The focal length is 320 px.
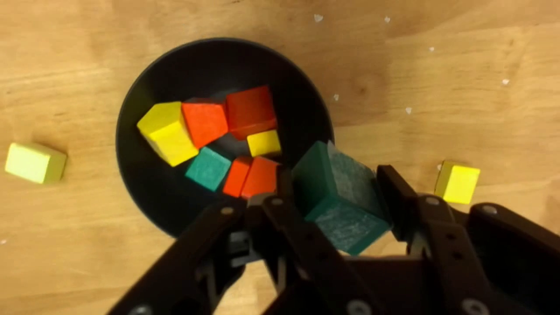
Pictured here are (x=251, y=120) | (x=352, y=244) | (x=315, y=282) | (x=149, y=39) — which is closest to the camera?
(x=315, y=282)

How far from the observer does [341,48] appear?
0.296 meters

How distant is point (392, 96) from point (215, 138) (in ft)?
0.567

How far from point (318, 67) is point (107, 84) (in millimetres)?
197

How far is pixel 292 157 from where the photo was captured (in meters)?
0.310

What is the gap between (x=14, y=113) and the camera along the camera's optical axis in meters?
0.304

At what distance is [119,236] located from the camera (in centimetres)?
34.0

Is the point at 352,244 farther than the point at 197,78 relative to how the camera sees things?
No

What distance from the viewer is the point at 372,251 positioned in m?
0.353

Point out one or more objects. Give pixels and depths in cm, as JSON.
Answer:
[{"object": "black bowl", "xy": [218, 65], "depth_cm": 27.3}]

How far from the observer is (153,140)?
258 millimetres

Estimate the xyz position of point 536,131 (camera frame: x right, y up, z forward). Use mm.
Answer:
(255, 28, 322)

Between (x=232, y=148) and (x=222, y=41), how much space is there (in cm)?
11.3

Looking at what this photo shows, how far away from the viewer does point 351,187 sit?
14.1cm

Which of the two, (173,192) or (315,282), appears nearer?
(315,282)

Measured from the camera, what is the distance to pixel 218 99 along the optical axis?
0.994 feet

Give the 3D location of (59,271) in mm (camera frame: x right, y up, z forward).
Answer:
(-241, -122, 349)

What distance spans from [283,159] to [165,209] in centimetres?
11.8
